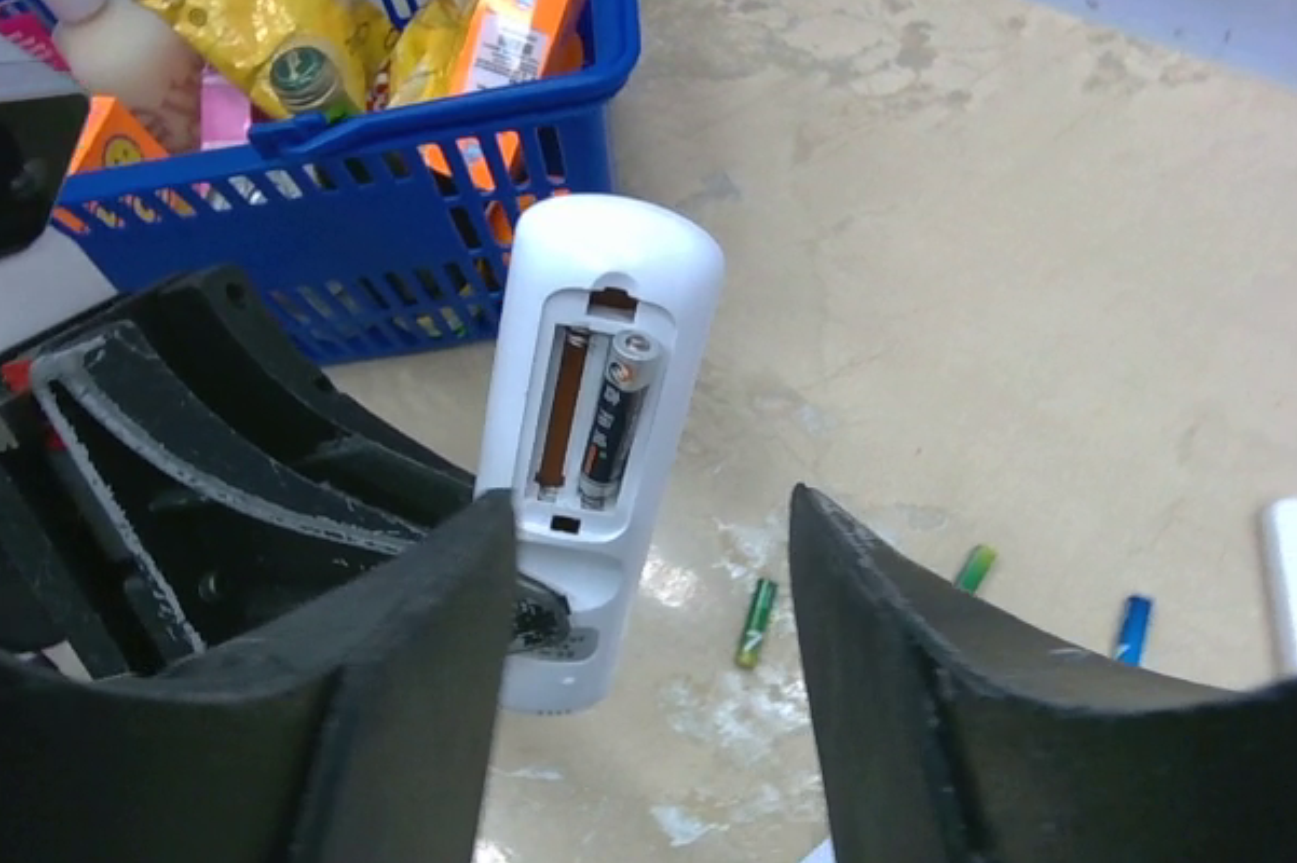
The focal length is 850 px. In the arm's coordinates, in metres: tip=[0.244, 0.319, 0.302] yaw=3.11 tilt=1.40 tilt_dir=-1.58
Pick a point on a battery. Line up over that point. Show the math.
Battery: pixel (633, 357)
Where the gripper would land: (735, 744)
Gap right in the image ~ -0.005 m
Gap up in the image ~ 0.038 m
Image right, in the arm's axes = (cos(yaw), sin(yaw)) = (cos(3.11), sin(3.11)) = (-1.000, 0.032)
Image up, in the arm's axes = (-sin(yaw), cos(yaw)) = (-0.032, -1.000)
Move = gap right * image right + gap up * image up = -0.005 * (-1.000, 0.032) + 0.038 * (-0.032, -1.000) = (0.004, -0.038) m
New position = tip + move = (0.244, 0.319) + (0.004, -0.038) = (0.248, 0.281) m
Distance to move = sqrt(0.004**2 + (-0.038)**2) = 0.038 m
Lined up to begin with (within 0.02 m)? 0.038 >= 0.02, so no
